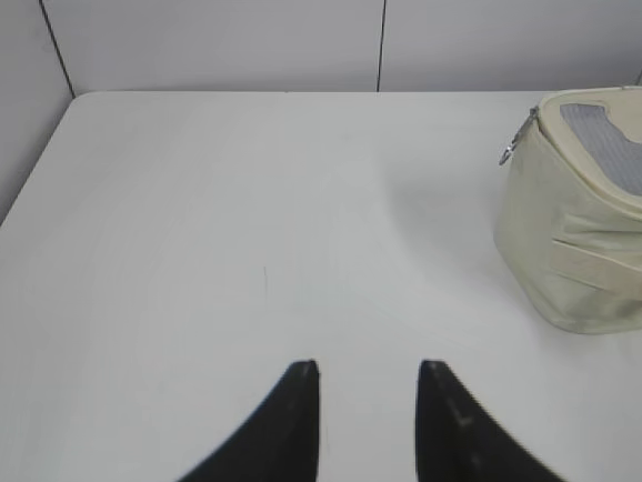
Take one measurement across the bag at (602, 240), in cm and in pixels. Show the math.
Real span ≈ 18.3 cm
Edge pixels: (602, 89), (602, 333)
Span in the image = 333 - 89 = 244 px
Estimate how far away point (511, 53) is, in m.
0.673
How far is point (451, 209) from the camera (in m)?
0.510
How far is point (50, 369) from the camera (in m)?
0.372
